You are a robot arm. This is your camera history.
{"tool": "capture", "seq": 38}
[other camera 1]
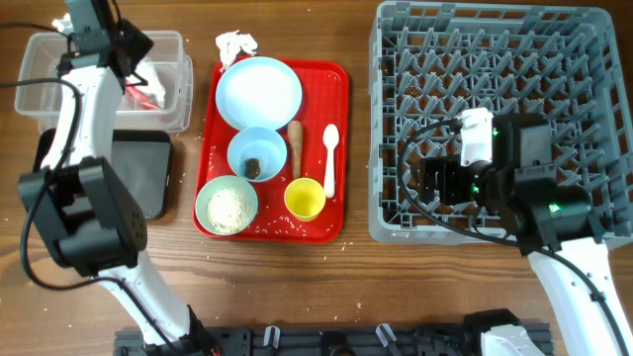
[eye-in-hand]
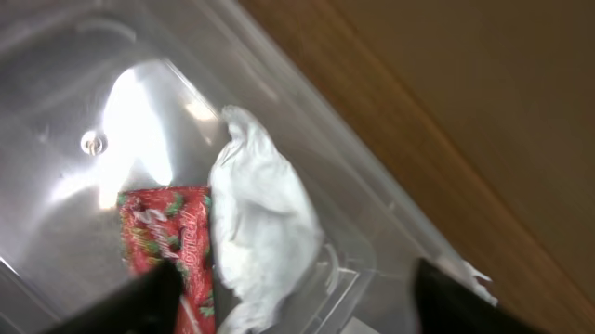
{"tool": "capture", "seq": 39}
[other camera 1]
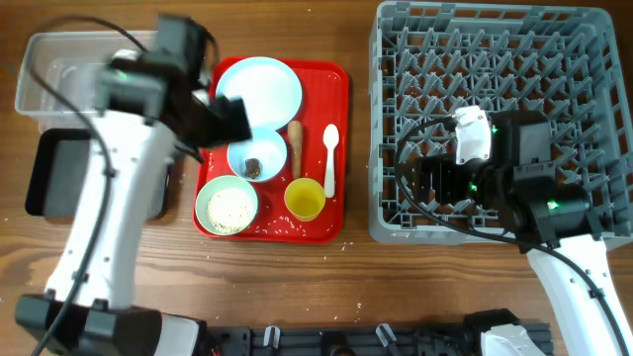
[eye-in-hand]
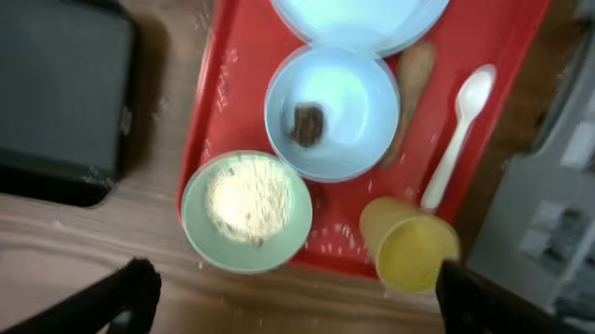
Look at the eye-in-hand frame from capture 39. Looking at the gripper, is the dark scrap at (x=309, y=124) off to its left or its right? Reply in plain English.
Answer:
To bring the tool in line with the dark scrap at (x=309, y=124), nudge it right.
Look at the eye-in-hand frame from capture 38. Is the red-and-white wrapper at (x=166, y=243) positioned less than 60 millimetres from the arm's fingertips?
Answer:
no
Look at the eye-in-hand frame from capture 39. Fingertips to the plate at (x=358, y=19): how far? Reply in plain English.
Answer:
The gap from the gripper tips to the plate at (x=358, y=19) is around 267 millimetres.
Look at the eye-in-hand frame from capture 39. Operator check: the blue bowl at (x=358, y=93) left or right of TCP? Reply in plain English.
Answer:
To center on the blue bowl at (x=358, y=93), the arm must translate right.
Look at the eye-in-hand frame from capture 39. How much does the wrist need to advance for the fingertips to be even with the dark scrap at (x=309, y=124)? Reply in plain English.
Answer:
Moving straight along its axis, the tool tip reaches the level of the dark scrap at (x=309, y=124) after 209 millimetres.
